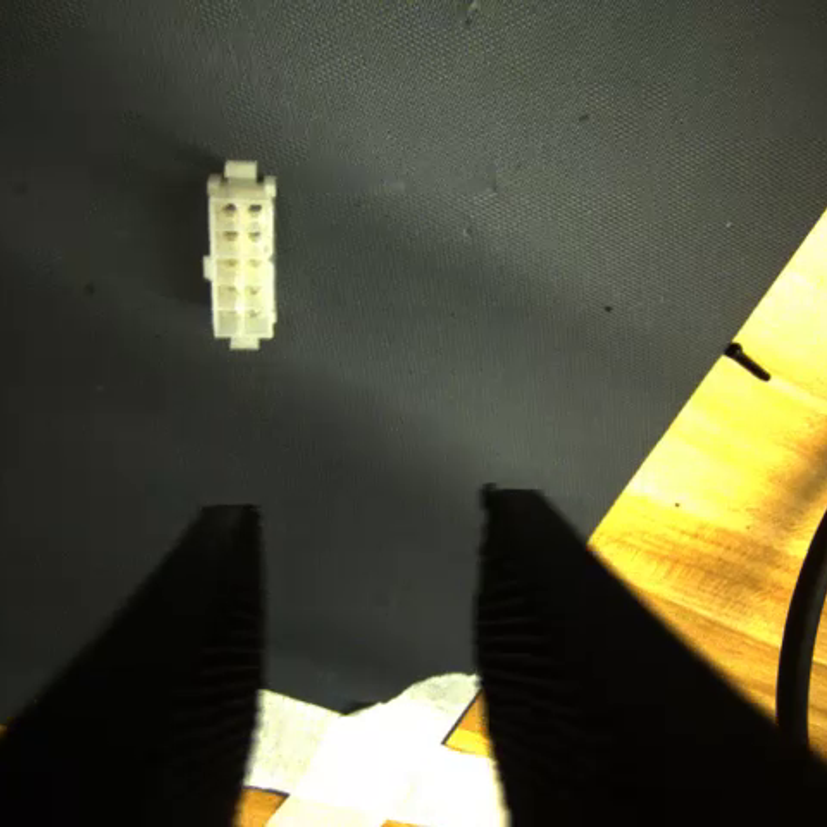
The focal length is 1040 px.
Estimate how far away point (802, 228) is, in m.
0.19
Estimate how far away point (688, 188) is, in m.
0.18
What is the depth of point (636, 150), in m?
0.18
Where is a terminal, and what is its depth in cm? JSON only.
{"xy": [242, 254], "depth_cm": 17.0}
